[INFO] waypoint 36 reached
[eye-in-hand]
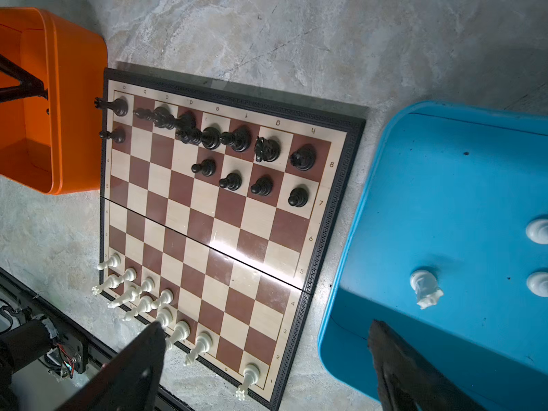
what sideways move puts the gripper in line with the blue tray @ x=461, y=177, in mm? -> 142 millimeters to the right.
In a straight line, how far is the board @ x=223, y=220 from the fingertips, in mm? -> 149 millimeters.
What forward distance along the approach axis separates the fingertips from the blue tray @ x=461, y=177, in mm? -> 93 millimeters.
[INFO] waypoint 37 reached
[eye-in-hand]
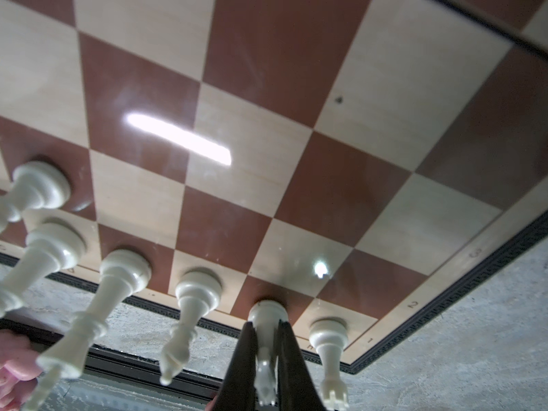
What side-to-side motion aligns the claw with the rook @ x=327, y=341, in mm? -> 29 millimeters to the right.
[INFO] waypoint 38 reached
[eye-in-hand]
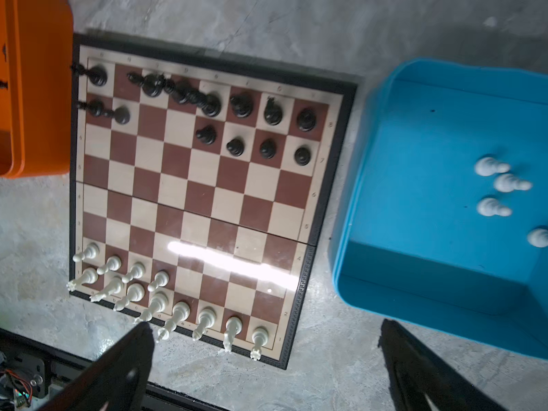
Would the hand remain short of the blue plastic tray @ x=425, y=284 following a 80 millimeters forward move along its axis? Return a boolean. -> True
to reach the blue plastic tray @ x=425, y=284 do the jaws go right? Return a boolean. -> True
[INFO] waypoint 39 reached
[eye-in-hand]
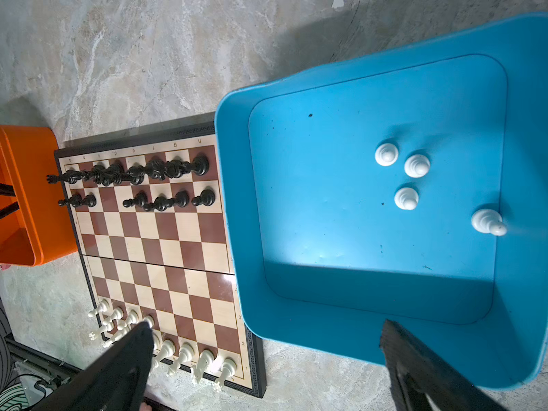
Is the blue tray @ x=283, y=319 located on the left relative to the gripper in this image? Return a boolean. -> False
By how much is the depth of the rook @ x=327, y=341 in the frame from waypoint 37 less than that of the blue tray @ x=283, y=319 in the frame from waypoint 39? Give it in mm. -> 105 millimeters.
